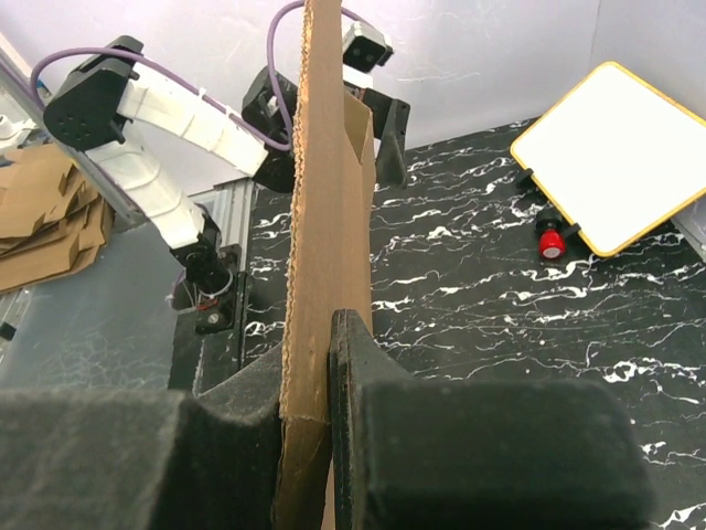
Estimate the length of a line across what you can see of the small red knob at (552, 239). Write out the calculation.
Real size ~ 4.6 cm
Opposite edges: (552, 229), (552, 258)
Size in pixels = 258 - 229 = 29 px
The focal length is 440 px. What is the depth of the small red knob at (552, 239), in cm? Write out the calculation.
Distance from the camera = focal length * real size / size in pixels = 440 * 4.6 / 29 = 69.8 cm
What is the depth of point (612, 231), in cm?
62.7
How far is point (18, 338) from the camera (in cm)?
85.9
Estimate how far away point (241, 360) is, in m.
0.695
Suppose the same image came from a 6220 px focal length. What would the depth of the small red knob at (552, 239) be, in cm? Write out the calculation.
Distance from the camera = focal length * real size / size in pixels = 6220 * 4.6 / 29 = 986.6 cm
